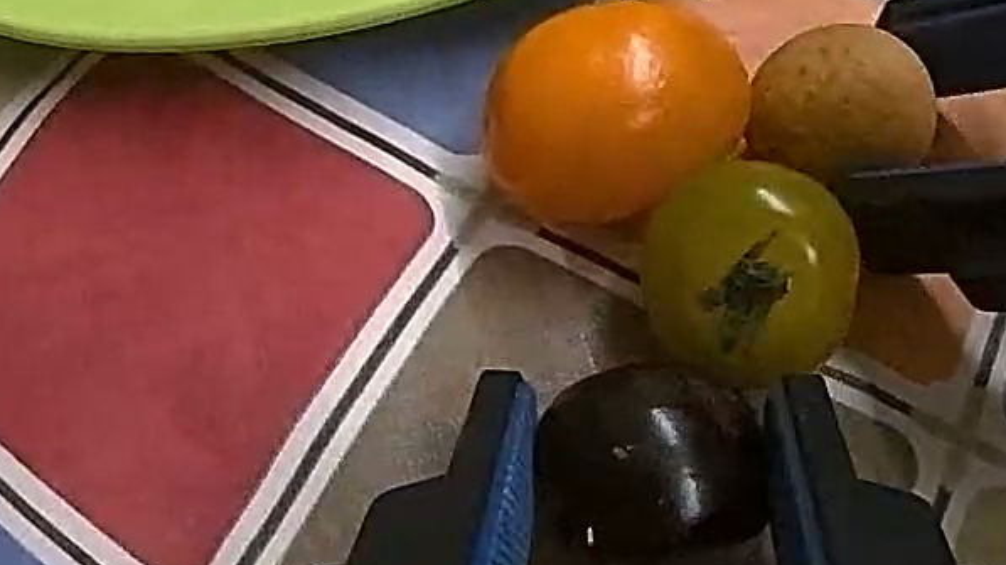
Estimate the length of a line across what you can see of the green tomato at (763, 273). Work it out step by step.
Physical size ≈ 2.7 cm
Edge pixels: (642, 267), (858, 279)
Size in pixels = √((858 − 642)² + (279 − 267)²) = 216 px
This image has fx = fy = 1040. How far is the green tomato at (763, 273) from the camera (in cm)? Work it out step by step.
Distance = focal length × physical size ÷ size in pixels = 1040 × 2.7 ÷ 216 = 13.0 cm
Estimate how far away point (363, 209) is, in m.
0.15
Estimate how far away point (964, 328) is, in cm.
14.7
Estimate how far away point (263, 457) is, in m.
0.13
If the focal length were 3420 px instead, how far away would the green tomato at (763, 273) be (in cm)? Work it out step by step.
Distance = focal length × physical size ÷ size in pixels = 3420 × 2.7 ÷ 216 = 42.8 cm
